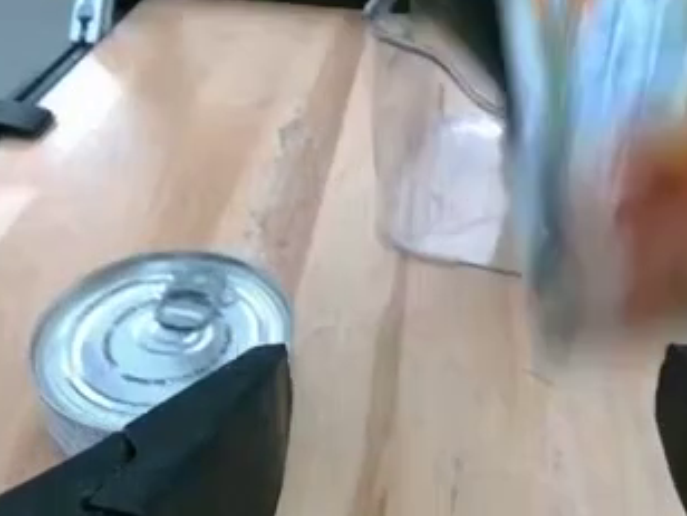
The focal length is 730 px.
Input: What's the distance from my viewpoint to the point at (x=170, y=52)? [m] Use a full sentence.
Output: The point at (x=170, y=52) is at a depth of 0.569 m.
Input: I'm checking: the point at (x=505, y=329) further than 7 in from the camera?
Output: Yes.
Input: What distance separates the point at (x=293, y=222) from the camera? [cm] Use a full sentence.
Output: Looking through the camera, the point at (x=293, y=222) is about 38.4 cm away.
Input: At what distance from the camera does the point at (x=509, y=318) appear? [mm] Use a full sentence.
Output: The z-distance from the camera to the point at (x=509, y=318) is 338 mm.
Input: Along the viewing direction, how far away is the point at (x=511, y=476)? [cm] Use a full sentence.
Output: The point at (x=511, y=476) appears at a camera distance of 26.5 cm.
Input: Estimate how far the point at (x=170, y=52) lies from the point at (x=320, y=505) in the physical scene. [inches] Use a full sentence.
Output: The actual distance between the point at (x=320, y=505) and the point at (x=170, y=52) is close to 16.4 in.
